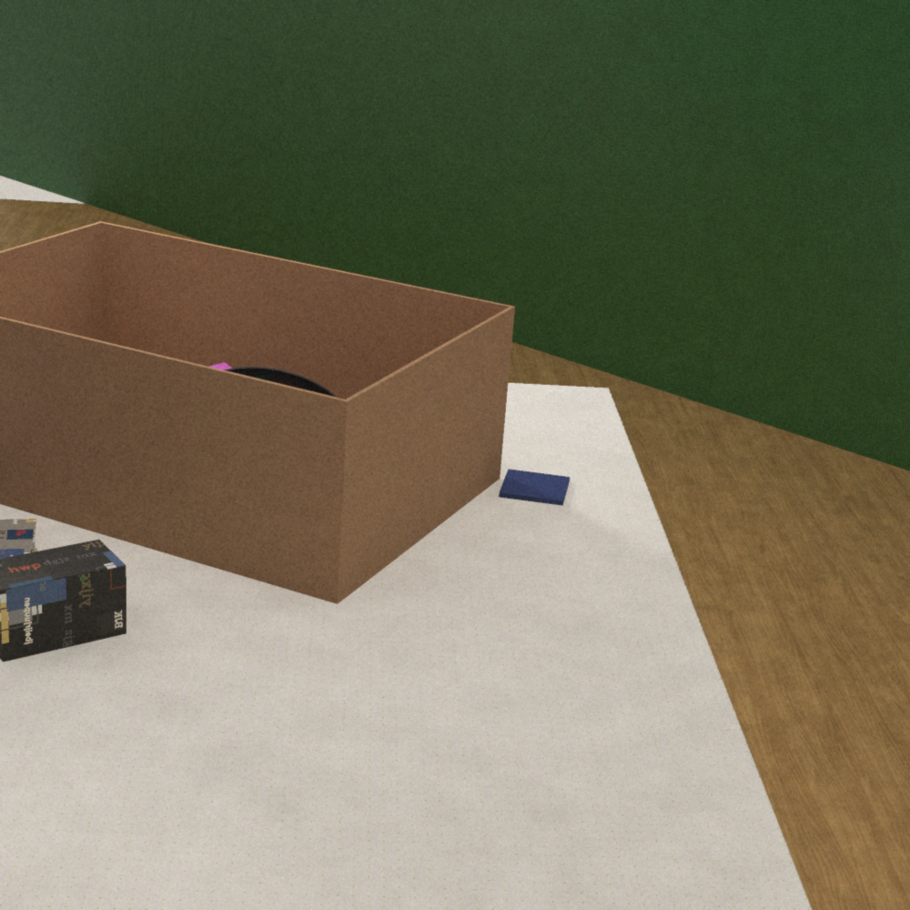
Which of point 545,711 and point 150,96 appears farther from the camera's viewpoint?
point 150,96

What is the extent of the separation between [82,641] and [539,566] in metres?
0.50

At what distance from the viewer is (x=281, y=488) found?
1.64m

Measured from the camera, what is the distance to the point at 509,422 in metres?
2.17

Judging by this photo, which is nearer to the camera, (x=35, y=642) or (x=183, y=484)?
(x=35, y=642)

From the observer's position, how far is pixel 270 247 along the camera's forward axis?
227.51 inches

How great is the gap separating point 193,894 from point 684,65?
3.68 m

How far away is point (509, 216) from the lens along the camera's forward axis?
5.03 meters

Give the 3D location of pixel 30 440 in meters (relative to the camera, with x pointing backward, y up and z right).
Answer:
(-1.766, 0.015, -0.463)

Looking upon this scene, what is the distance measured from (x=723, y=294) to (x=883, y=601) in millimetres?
1282

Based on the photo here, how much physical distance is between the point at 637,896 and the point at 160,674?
503mm

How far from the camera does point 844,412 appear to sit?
4434 mm

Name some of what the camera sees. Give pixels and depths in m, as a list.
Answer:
- tile [534,487]: 1.953 m

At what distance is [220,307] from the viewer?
2.09 metres

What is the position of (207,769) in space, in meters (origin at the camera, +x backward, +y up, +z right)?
(-1.357, -0.263, -0.207)

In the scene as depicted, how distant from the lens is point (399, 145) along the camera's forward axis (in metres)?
5.26

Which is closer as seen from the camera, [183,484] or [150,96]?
[183,484]

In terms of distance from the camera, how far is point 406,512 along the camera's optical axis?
1.75m
